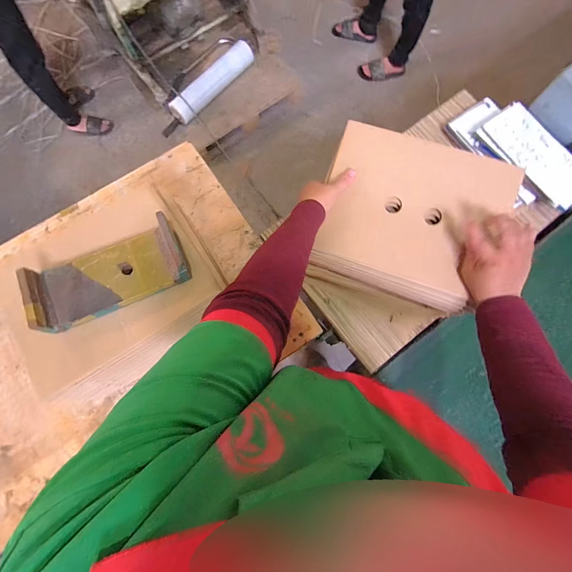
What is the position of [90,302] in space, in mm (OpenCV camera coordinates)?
(-308, 27, 464)

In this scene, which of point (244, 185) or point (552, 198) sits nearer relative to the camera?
point (552, 198)

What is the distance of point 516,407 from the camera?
0.382 m

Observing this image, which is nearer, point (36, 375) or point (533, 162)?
point (36, 375)

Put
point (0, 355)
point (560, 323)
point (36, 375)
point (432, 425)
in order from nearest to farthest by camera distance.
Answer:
point (432, 425)
point (36, 375)
point (0, 355)
point (560, 323)

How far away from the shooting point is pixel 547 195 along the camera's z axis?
0.691m

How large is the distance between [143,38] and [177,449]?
2.005m

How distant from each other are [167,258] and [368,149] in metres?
0.387

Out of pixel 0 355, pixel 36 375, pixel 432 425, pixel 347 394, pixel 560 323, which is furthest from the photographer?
pixel 560 323

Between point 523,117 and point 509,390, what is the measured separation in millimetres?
680

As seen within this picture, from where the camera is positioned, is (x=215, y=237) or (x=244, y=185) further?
(x=244, y=185)

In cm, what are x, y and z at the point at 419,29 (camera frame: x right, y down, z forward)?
(67.5, -129.9, 150.2)

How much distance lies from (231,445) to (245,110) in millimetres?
1716

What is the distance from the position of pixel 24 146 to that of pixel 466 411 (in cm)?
243.0

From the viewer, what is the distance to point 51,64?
5.633 feet

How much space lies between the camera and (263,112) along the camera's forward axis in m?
1.599

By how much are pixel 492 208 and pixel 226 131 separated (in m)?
1.412

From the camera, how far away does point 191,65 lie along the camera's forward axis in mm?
1637

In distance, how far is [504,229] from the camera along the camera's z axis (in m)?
0.422

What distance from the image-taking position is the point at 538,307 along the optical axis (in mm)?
797

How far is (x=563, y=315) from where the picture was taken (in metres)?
0.760

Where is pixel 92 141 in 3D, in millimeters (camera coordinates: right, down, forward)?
(-1135, -845, 1728)

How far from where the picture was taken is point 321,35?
1.887 metres
